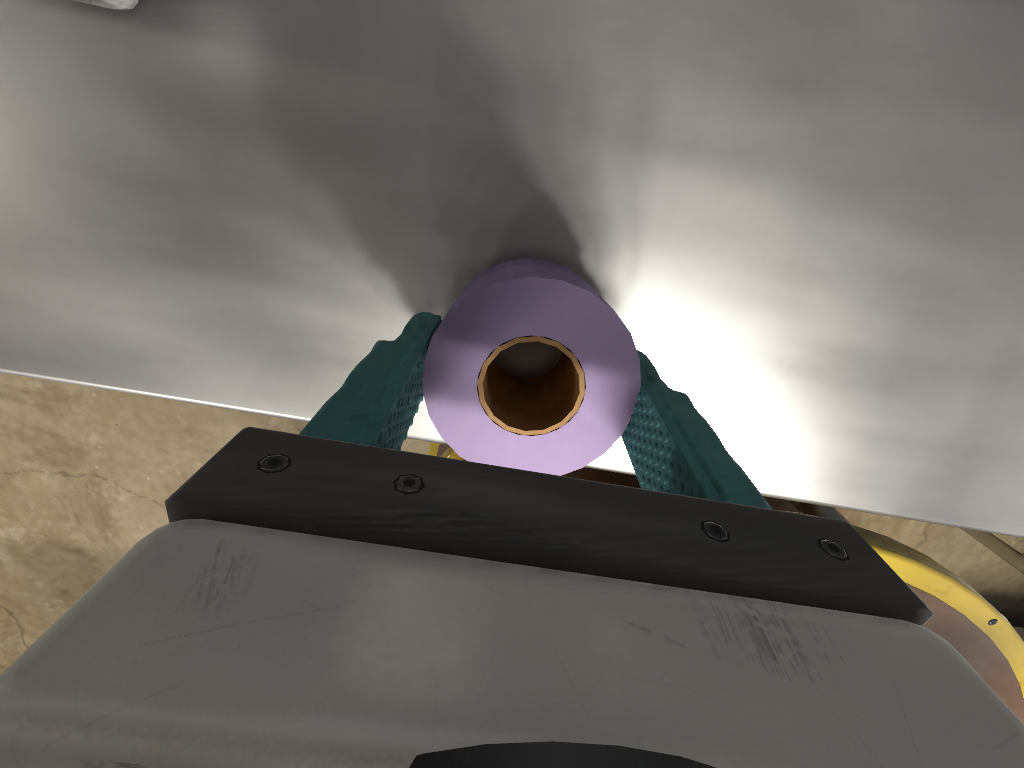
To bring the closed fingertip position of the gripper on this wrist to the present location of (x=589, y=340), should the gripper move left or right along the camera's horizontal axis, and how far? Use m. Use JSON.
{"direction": "right", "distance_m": 0.019}

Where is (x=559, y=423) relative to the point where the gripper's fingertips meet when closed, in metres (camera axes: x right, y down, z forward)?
(0.011, 0.026, -0.029)

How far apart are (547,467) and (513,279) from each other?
0.071 meters

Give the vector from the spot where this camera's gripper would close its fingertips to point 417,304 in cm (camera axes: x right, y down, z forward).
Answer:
(-5.1, -2.6, 1.7)

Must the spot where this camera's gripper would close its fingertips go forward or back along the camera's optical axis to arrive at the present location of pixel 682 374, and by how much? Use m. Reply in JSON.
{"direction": "forward", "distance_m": 0.030}

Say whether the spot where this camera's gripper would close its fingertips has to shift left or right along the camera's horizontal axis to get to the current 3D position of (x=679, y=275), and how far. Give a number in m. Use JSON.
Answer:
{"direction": "right", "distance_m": 0.070}

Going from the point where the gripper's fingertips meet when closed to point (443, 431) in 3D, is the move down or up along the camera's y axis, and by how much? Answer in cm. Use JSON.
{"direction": "down", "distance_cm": 2.9}

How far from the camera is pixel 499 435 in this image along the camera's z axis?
6.22 inches

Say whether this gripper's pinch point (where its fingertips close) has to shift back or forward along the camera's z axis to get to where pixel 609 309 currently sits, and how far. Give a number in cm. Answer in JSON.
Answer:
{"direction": "back", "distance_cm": 4.5}

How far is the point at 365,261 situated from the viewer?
19.5cm

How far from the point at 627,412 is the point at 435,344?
71 millimetres

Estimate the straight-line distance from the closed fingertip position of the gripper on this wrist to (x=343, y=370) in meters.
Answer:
0.095

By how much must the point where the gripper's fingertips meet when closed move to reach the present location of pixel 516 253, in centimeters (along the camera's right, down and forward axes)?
(-0.4, -4.7, 0.9)

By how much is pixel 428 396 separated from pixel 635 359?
72mm

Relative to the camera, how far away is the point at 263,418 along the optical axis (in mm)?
1232

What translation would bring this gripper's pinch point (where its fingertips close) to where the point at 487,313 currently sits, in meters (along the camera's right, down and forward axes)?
(-0.014, -0.012, -0.044)

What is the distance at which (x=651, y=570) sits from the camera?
0.201 feet

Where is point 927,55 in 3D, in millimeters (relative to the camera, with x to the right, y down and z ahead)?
(159, -126, 166)

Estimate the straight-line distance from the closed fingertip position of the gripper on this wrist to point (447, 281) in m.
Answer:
0.052

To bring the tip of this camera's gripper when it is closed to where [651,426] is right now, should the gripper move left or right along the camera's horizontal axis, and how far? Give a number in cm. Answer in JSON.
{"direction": "right", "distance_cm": 3.8}
